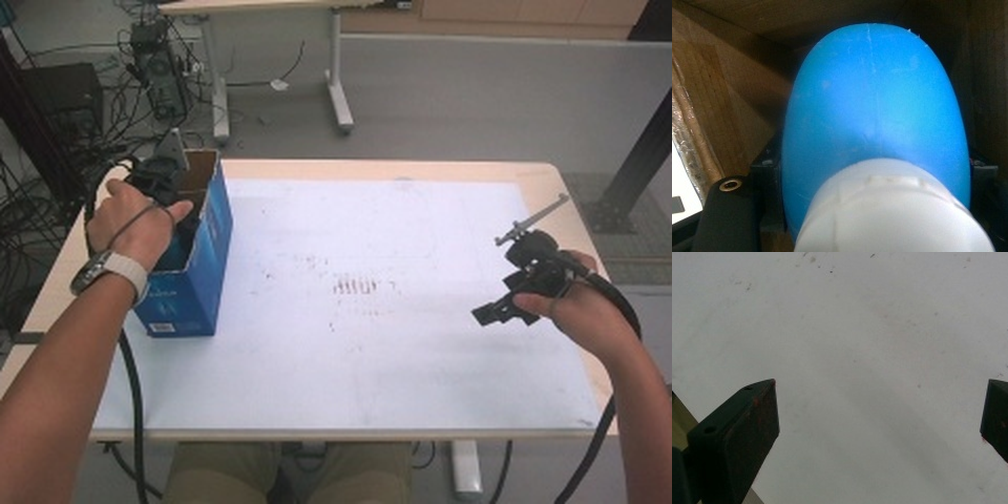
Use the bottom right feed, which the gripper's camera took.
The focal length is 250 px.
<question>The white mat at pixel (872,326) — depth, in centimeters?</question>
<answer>Close to 21.1 cm.</answer>
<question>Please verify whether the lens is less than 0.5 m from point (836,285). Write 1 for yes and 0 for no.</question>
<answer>1</answer>
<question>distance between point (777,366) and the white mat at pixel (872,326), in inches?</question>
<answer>They're about 3.5 in apart.</answer>
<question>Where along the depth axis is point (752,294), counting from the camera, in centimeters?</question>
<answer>That's 23.8 cm.</answer>
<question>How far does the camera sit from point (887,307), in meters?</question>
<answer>0.211 m from the camera.</answer>
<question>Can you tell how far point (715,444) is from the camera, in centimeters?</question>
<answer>6.3 cm, roughly.</answer>
